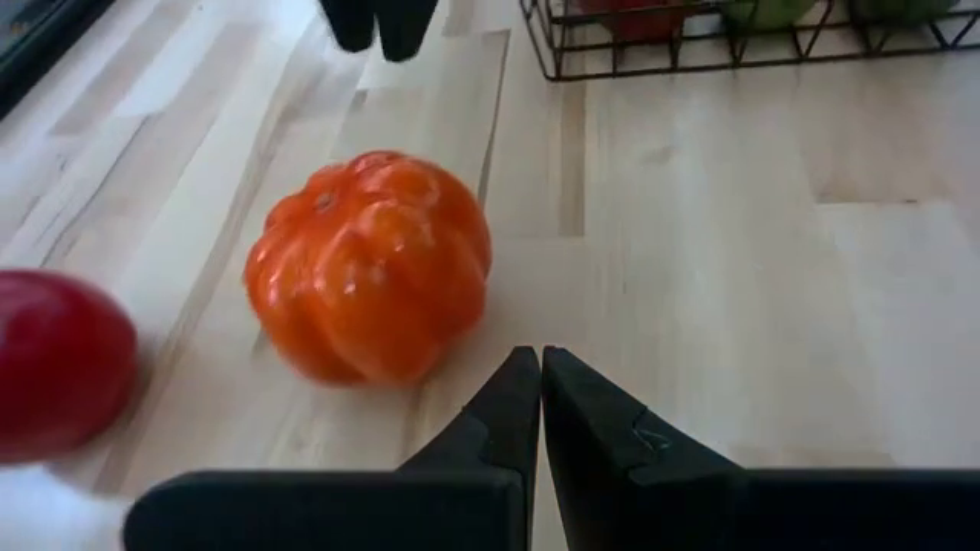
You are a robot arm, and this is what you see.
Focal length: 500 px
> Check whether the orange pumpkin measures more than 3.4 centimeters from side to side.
Yes.
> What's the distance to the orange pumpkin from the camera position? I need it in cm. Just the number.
13.5
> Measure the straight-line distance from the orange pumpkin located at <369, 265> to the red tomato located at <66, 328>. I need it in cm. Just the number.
12.0
